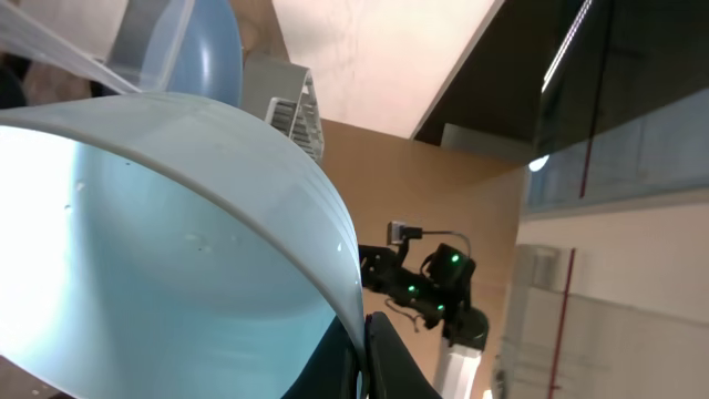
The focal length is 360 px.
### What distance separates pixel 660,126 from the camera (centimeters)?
About 221.4 cm.

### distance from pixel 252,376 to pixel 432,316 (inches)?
About 19.7 in.

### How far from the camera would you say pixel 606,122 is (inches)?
About 98.4 in.

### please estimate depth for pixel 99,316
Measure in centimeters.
About 14.0 cm.

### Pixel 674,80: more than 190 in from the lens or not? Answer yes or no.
No.

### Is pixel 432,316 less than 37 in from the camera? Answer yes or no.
Yes.

